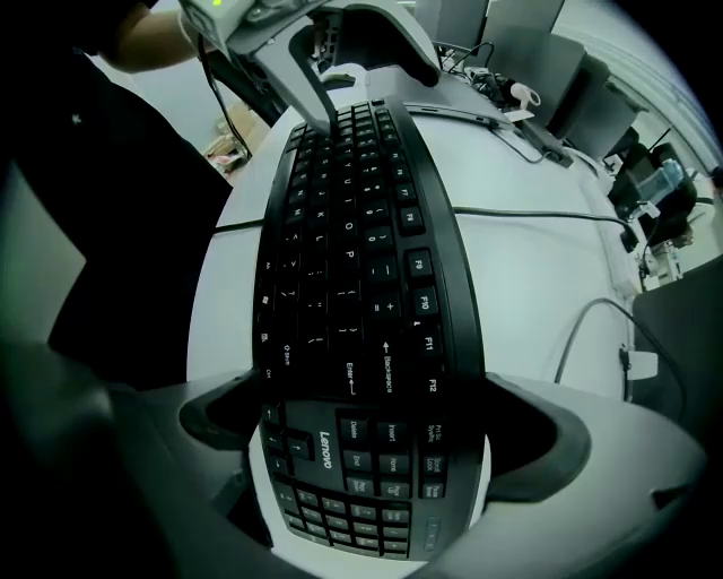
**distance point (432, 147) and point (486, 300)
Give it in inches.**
7.9

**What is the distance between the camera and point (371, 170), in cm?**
12.4

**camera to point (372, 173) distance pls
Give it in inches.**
4.8

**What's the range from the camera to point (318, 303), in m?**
0.107

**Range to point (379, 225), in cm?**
11.2

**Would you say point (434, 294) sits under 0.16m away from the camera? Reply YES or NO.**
YES

